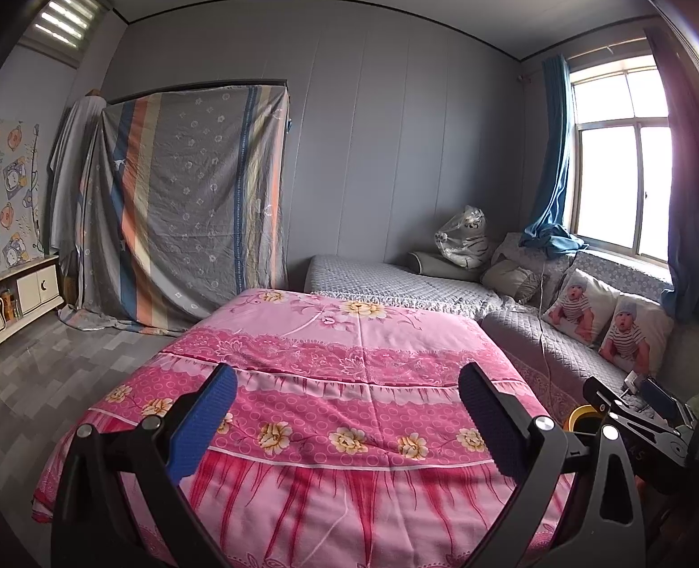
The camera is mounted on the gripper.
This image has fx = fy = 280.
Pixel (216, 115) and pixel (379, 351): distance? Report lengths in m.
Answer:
Straight line: 1.652 m.
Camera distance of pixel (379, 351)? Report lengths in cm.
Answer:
Around 54.5 cm.
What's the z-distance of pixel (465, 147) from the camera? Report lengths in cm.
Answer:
Pixel (465, 147) sits about 208.0 cm away.
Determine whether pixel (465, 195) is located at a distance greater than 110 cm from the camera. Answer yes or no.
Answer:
Yes
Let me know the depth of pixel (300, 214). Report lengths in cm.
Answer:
It's roughly 207.0 cm from the lens.
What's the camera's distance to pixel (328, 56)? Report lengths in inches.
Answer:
It's roughly 67.1 in from the lens.
